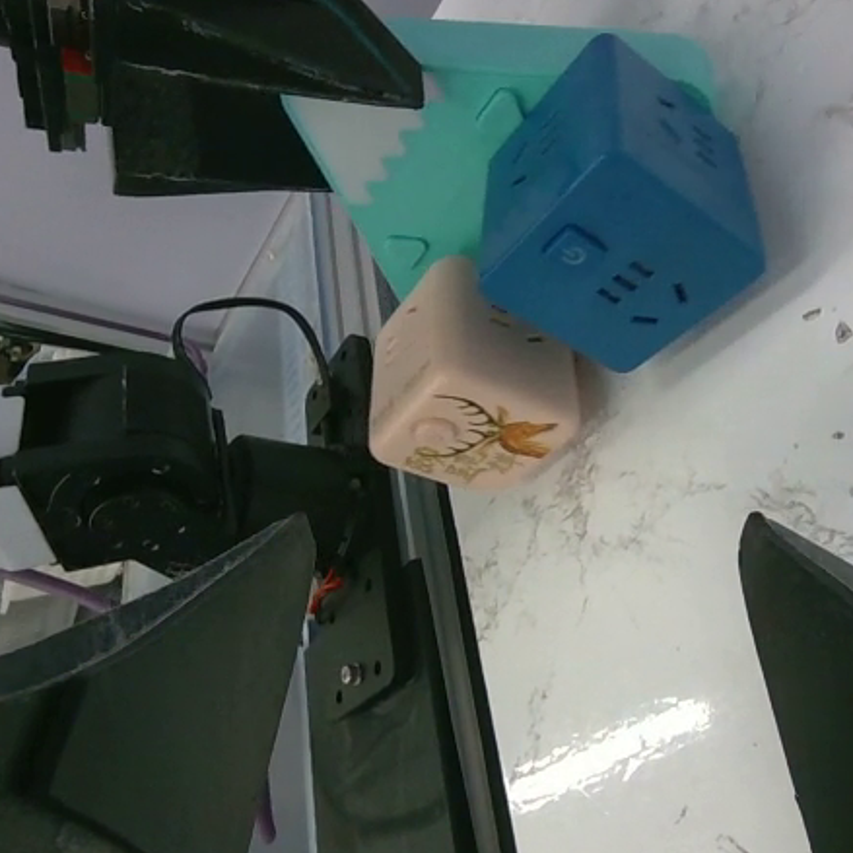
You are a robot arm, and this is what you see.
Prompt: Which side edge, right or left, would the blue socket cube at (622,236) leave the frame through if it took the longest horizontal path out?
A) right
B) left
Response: B

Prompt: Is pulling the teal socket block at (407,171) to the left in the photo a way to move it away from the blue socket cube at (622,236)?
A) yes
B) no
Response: A

